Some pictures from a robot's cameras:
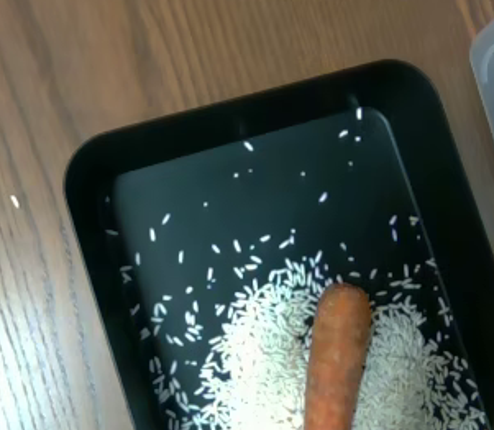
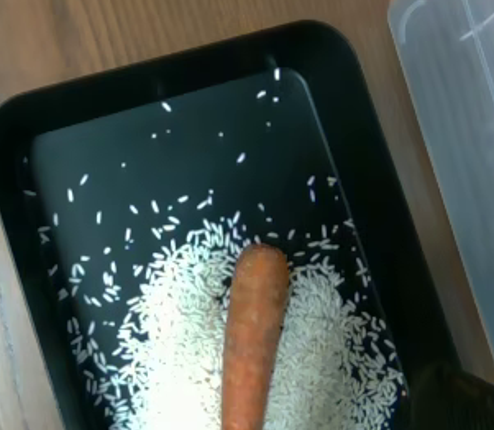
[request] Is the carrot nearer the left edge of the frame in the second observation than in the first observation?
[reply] yes
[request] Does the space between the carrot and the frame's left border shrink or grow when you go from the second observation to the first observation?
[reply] grow
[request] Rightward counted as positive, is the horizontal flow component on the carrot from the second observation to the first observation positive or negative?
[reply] positive
